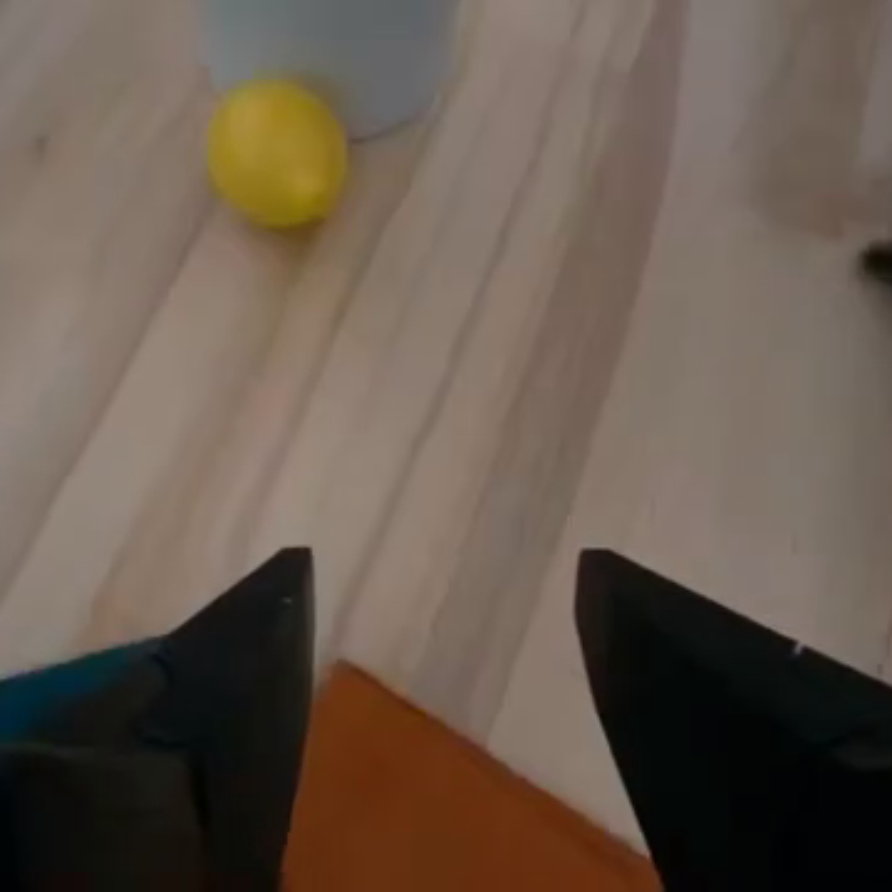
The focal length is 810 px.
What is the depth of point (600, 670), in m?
0.098
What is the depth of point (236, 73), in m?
0.273
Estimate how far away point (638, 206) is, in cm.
29.1
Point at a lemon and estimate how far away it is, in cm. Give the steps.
Pixel: (276, 149)
Edges: (278, 80), (278, 229)
Apparent span = 229 − 80 = 149 px
Real span ≈ 4.5 cm
Distance from the camera = focal length × real span ÷ apparent span = 810 × 4.5 ÷ 149 = 24.5 cm
